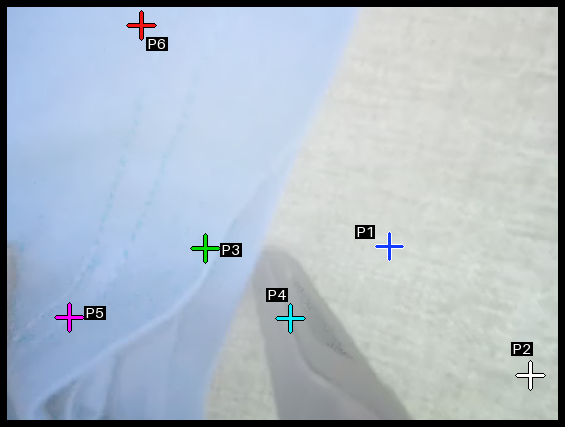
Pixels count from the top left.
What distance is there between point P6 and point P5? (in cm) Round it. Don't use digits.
Five centimetres
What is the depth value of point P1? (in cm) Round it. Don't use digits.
Ten centimetres
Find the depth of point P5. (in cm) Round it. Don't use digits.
Nine centimetres
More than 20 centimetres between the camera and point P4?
No
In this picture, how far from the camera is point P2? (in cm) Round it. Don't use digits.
Ten centimetres
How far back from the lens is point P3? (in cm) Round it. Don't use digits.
Nine centimetres
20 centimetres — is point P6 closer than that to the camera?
Yes
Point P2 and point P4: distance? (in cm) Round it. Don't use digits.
Four centimetres
